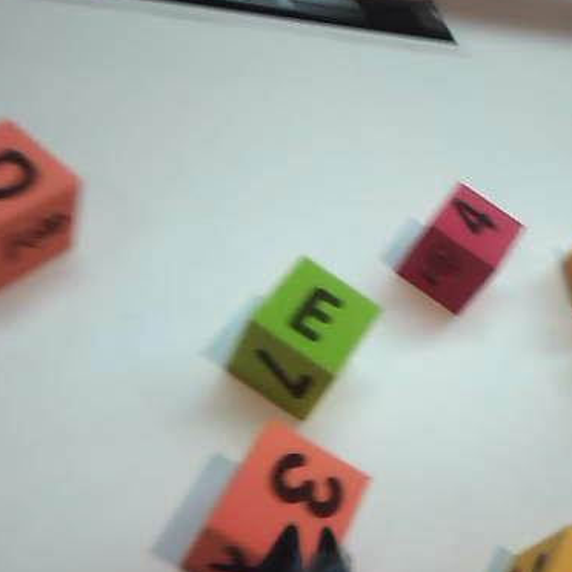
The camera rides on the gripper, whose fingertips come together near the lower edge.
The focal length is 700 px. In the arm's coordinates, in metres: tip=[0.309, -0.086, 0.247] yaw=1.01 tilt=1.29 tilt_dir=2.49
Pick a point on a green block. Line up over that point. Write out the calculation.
Green block: at (305, 331)
Where the gripper would land: below the picture
Error right in the picture ~ 0.026 m
Error up in the picture ~ 0.171 m
Picture right, in the arm's axes = (cos(yaw), sin(yaw)) = (cos(1.01), sin(1.01)) = (0.532, 0.847)
Picture up, in the arm's axes = (-sin(yaw), cos(yaw)) = (-0.847, 0.532)
Move = error right * picture right + error up * picture up = 0.026 * (0.532, 0.847) + 0.171 * (-0.847, 0.532) = (-0.131, 0.113) m
Goal = tip + move = (0.309, -0.086) + (-0.131, 0.113) = (0.178, 0.027) m
Length of the move = sqrt((-0.131)**2 + 0.113**2) = 0.173 m
Already lined up (within 0.02 m)? 0.173 >= 0.02, so no
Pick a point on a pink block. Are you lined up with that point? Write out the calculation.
Pink block: at (465, 243)
Where the gripper would land: below the picture
Error right in the picture ~ 0.114 m
Error up in the picture ~ 0.260 m
Picture right, in the arm's axes = (cos(yaw), sin(yaw)) = (cos(1.01), sin(1.01)) = (0.532, 0.847)
Picture up, in the arm's axes = (-sin(yaw), cos(yaw)) = (-0.847, 0.532)
Move = error right * picture right + error up * picture up = 0.114 * (0.532, 0.847) + 0.260 * (-0.847, 0.532) = (-0.160, 0.235) m
Goal = tip + move = (0.309, -0.086) + (-0.160, 0.235) = (0.149, 0.149) m
Length of the move = sqrt((-0.160)**2 + 0.235**2) = 0.284 m
Lined up (within 0.02 m)? 0.284 >= 0.02, so no
